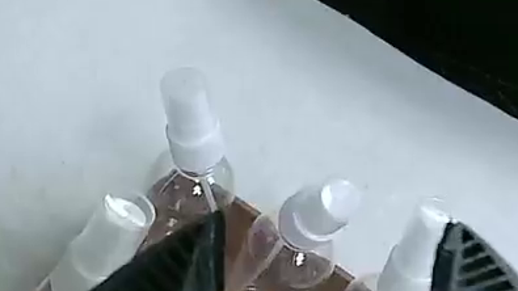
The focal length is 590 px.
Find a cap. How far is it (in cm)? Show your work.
Location: (194, 133)
Endpoints: (167, 125), (215, 115)
Size in the image = √((215 - 167)² + (125 - 115)²) = 49 px
Real size ≈ 2.0 cm
Depth = focal length × real size / size in the image = 590 × 2.0 / 49 = 24.1 cm
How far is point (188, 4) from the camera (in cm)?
47.9
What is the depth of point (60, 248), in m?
0.331
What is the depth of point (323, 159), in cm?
40.7
